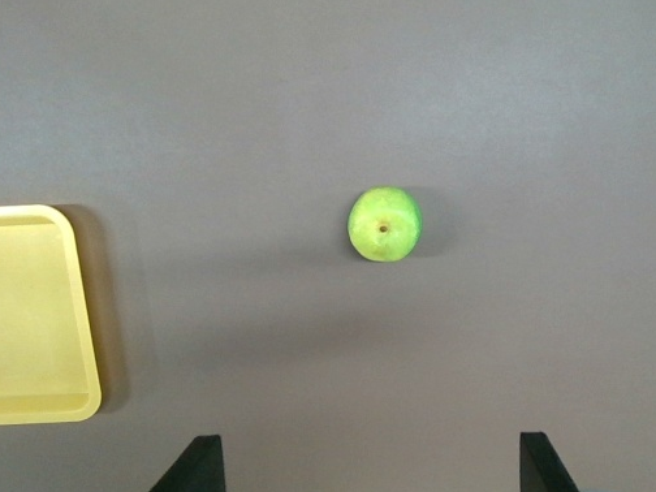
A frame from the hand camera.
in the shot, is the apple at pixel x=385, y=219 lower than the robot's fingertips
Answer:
no
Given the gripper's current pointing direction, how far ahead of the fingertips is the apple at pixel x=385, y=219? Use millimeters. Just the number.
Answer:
367
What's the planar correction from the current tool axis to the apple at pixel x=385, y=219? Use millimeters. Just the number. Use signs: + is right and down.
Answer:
-6, -60
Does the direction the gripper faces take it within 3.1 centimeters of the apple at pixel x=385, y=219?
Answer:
no
